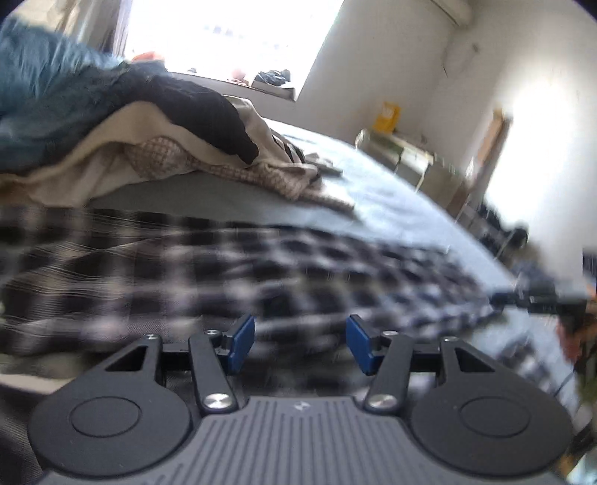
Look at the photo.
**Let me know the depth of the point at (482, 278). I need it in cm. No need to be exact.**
approximately 61 cm

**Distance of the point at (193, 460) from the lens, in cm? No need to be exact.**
approximately 4 cm

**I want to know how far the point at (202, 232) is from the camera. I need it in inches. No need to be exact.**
approximately 13 in

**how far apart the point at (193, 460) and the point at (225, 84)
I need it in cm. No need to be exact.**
approximately 231 cm

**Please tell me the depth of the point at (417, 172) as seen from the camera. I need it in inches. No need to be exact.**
approximately 71 in

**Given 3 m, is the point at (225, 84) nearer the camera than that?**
yes

